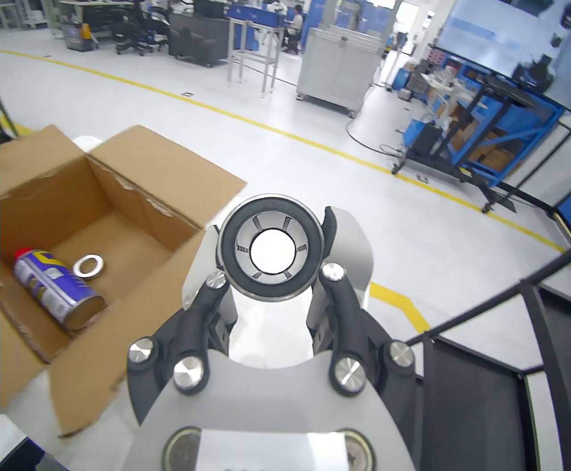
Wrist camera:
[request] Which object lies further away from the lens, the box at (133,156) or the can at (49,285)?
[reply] The box
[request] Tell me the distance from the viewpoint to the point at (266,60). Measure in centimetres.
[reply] About 260.1 centimetres
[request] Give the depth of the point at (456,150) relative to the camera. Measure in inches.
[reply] About 89.7 inches
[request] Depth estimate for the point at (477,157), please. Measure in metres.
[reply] About 2.218 metres
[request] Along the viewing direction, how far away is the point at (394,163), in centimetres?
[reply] About 228.3 centimetres
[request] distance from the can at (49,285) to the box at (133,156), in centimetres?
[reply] About 25.7 centimetres
